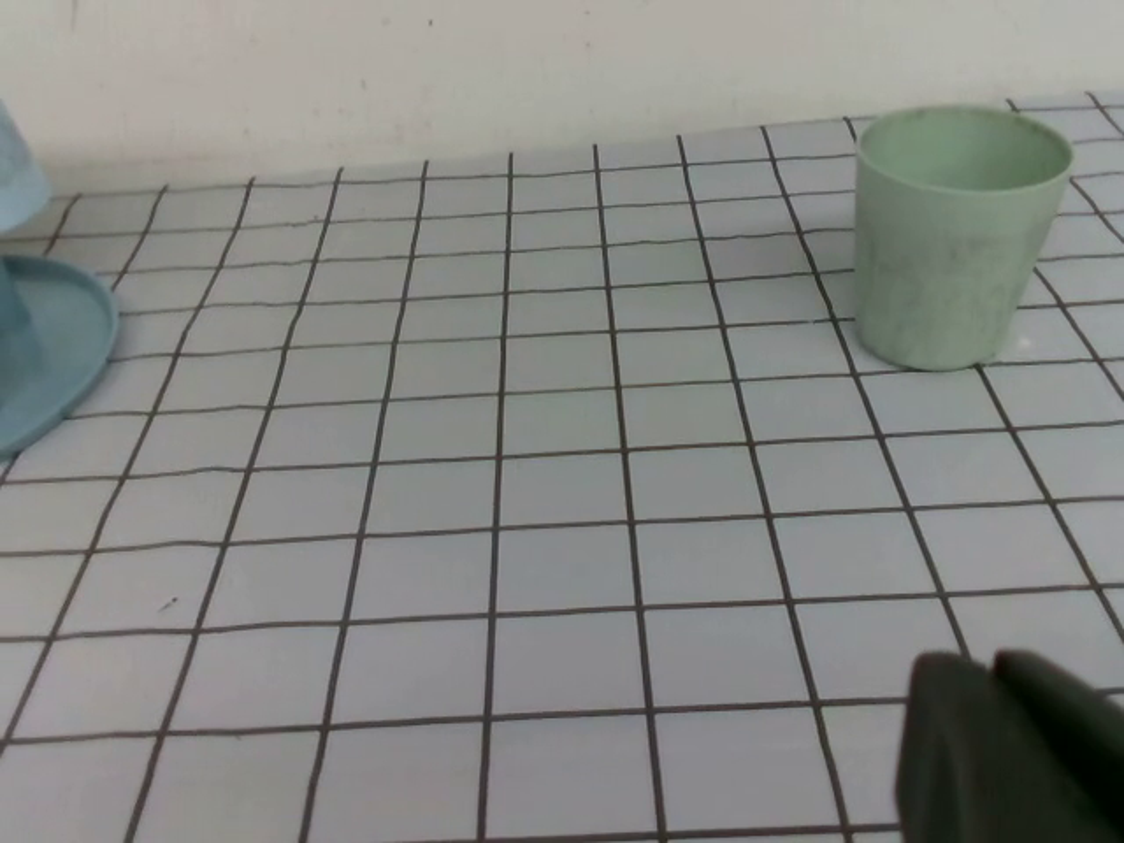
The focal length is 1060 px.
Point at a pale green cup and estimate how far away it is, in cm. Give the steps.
Location: (959, 237)
Endpoints: (956, 370), (965, 105)
Size in the image = sqrt((965 - 956)^2 + (370 - 105)^2) = 265 px
Real size: about 10.0 cm
Depth = focal length * real size / size in the image = 1060 * 10.0 / 265 = 40.0 cm
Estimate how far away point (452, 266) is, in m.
0.483
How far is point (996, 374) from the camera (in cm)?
40.7
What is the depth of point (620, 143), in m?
0.567
